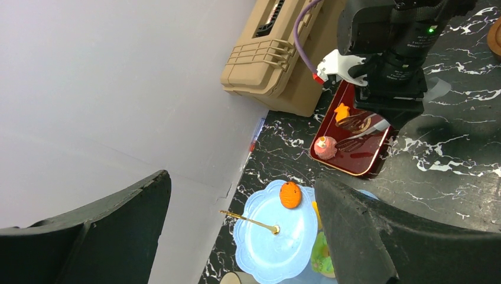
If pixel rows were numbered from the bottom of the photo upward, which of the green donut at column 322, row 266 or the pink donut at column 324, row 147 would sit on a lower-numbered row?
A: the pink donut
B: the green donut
B
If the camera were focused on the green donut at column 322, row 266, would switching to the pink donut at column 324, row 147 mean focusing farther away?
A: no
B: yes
B
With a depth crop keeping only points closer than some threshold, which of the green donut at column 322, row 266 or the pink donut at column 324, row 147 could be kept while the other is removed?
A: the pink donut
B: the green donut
B
